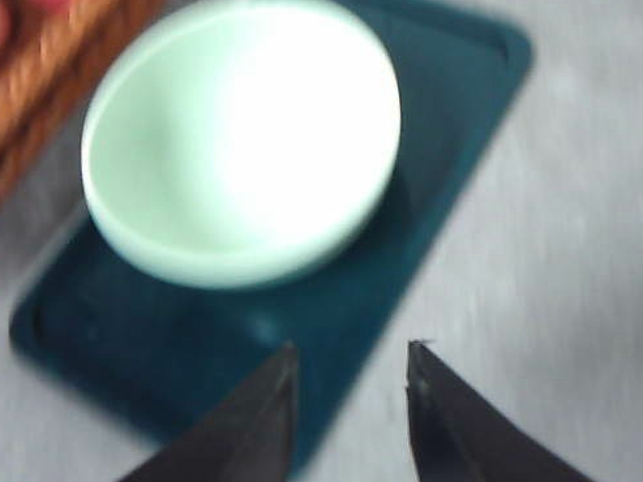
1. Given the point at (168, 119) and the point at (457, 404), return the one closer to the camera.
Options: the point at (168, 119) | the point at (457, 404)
the point at (457, 404)
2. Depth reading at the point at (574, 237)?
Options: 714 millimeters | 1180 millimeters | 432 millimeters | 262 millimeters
262 millimeters
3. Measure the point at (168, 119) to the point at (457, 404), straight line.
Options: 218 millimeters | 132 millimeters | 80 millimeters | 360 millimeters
218 millimeters
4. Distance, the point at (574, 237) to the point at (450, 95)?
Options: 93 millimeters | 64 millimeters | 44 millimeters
93 millimeters
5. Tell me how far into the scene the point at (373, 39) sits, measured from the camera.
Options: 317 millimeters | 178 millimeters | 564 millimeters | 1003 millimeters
317 millimeters
